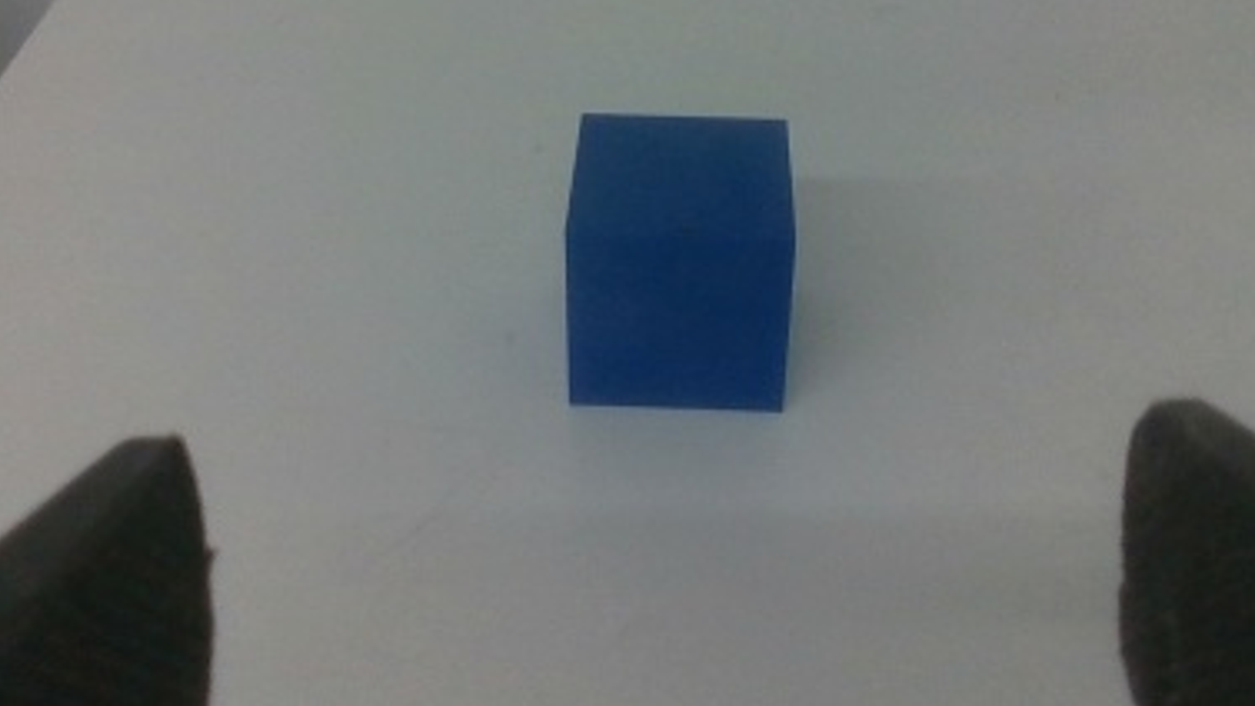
Query: Is the blue cube more than 2.4 in wide, edge to edge?
Result: no
Query: What's the z-distance of the blue cube from the camera in inches? Tell me briefly.
Result: I'd estimate 12.8 in.
